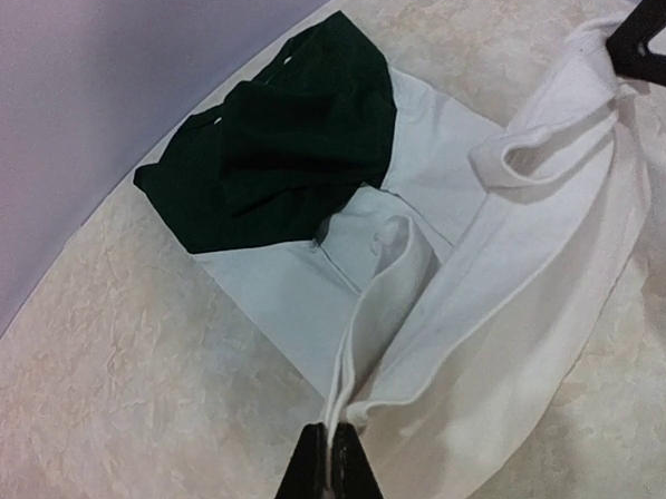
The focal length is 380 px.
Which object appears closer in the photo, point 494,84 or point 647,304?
point 647,304

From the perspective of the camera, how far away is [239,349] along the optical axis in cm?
29.5

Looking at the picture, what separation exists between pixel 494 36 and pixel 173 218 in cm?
38.7

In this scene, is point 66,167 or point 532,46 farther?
point 66,167

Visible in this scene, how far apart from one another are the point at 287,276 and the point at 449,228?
0.133 meters

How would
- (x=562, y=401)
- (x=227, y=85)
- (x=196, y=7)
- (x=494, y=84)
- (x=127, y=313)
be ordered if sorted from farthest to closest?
(x=227, y=85) > (x=196, y=7) > (x=127, y=313) > (x=494, y=84) > (x=562, y=401)

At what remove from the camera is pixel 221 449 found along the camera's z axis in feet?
0.867

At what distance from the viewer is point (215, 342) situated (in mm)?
304

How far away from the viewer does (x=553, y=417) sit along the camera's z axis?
7.93 inches

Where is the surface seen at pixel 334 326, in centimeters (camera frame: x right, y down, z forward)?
(0.1, 5.7, 27.7)

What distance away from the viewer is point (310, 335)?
0.280 metres

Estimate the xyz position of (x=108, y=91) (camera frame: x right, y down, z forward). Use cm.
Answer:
(-27.6, -19.4, 38.5)

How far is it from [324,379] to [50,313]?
1.286 ft

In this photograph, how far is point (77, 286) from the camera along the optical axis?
400 mm

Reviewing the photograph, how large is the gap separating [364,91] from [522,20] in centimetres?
21.6

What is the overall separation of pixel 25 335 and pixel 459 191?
0.577 metres

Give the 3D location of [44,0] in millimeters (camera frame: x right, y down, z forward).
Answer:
(-309, -267, 263)

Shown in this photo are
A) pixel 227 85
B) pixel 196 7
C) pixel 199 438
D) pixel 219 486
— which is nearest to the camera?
pixel 219 486

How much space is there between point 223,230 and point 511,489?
0.992 feet

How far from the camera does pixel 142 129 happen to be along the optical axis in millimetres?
448

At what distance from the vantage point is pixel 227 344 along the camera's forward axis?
300 mm

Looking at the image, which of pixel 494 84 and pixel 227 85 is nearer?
pixel 494 84

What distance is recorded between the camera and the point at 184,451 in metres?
0.272
